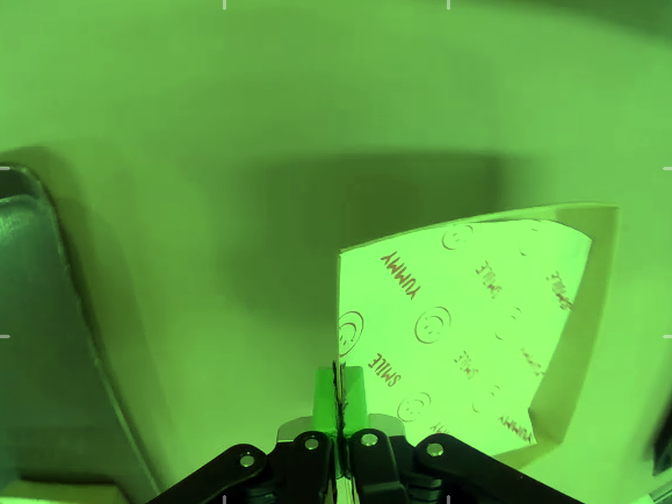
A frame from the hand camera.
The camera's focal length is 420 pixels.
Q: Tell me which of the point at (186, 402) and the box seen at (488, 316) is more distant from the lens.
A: the point at (186, 402)
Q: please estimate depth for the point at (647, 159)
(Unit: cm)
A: about 21.8 centimetres
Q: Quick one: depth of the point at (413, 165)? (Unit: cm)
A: about 20.3 centimetres
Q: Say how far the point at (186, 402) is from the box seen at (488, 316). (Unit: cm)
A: about 18.2 centimetres
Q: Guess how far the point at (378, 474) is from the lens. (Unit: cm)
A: about 8.6 centimetres
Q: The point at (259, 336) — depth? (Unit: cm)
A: about 22.6 centimetres
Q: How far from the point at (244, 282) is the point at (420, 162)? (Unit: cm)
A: about 10.8 centimetres
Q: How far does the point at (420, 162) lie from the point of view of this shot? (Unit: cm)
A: about 20.3 centimetres
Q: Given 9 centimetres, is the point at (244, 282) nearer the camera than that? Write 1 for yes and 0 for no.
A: 0
